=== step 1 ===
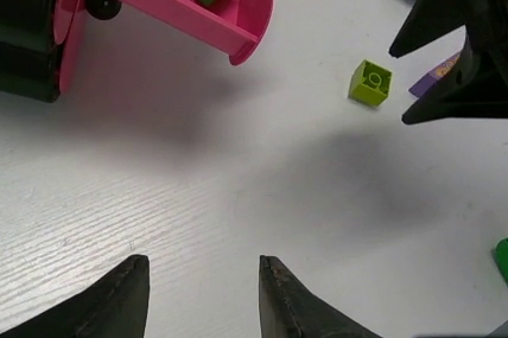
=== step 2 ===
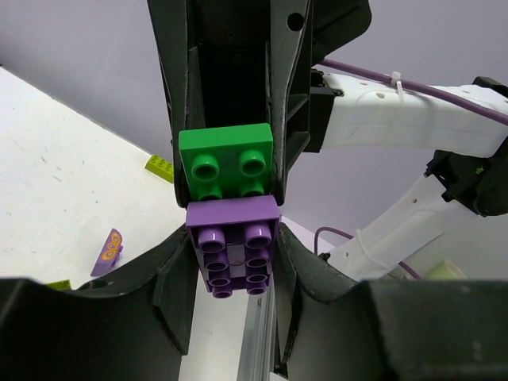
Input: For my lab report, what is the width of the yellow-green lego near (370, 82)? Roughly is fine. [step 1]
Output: Roughly 4 centimetres.
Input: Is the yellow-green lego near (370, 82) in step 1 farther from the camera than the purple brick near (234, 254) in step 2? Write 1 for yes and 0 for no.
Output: 1
